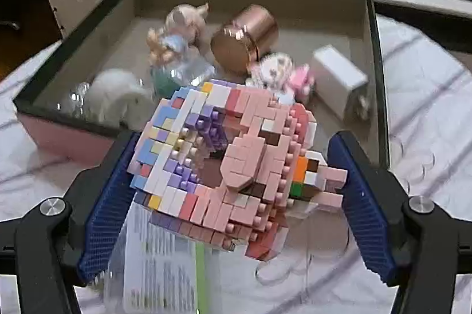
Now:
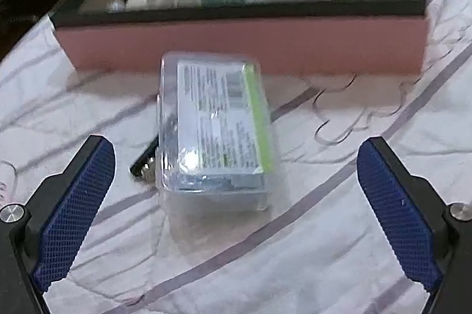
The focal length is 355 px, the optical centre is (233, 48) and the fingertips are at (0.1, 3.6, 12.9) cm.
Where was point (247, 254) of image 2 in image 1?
out of view
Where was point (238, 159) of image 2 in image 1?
[176, 303]
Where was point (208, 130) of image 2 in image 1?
[152, 275]
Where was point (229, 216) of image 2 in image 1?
out of view
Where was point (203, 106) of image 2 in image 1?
[150, 248]
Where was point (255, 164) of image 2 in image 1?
[192, 308]
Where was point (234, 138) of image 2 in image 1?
[175, 284]
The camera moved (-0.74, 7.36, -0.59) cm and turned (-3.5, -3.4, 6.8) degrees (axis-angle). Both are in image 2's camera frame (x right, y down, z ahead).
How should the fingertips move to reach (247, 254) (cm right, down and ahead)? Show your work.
In image 1: out of view, so can't triangulate
Estimated depth ≈ 15.3 cm
Right of the camera ≈ 0.7 cm
Down from the camera ≈ 10.2 cm
Offset = (right, down, depth) - fingertips = (0.7, 10.2, 15.3) - (0.1, 3.6, 12.9) = (0.6, 6.6, 2.4) cm
Would closing now pinch that exact spot? no
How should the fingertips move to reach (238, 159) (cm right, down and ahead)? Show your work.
In image 1: (176, 303)
Lens distortion: too large to triangulate
Estimated depth ≈ 16.3 cm
Right of the camera ≈ 0.2 cm
Down from the camera ≈ 5.3 cm
Offset = (right, down, depth) - fingertips = (0.2, 5.3, 16.3) - (0.1, 3.6, 12.9) = (0.1, 1.7, 3.4) cm
Would closing now pinch that exact spot? no
